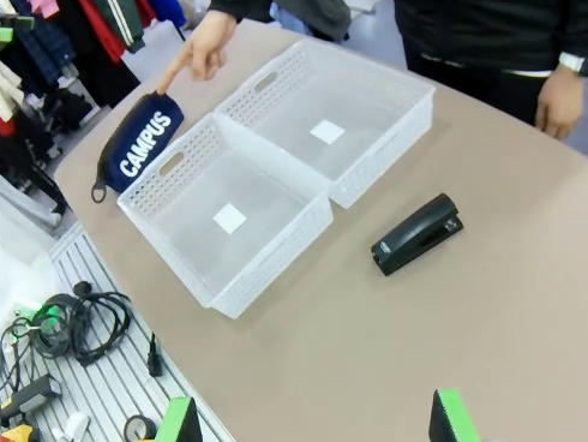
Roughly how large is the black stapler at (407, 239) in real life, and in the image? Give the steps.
Real size ≈ 11.4 cm
Endpoints: (376, 261), (456, 208)
Apparent size = √((456 − 376)² + (261 − 208)²) = 96 px
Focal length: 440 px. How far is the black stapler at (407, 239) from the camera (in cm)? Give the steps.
Depth = focal length × real size ÷ apparent size = 440 × 11.4 ÷ 96 = 52.2 cm
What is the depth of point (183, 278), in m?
0.528
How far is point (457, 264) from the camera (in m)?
0.508
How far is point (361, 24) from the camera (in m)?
2.300
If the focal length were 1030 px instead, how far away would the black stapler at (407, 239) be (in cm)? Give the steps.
Depth = focal length × real size ÷ apparent size = 1030 × 11.4 ÷ 96 = 122.3 cm
